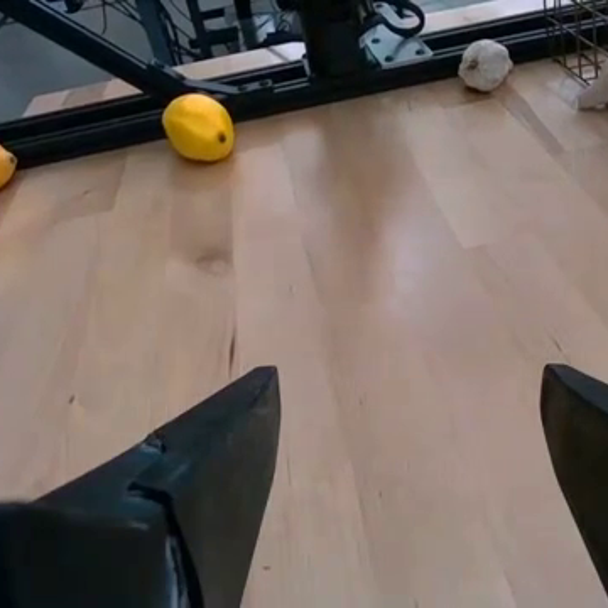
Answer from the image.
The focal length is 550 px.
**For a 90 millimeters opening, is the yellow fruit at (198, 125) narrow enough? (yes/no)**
yes

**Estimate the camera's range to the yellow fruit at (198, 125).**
approx. 435 millimeters

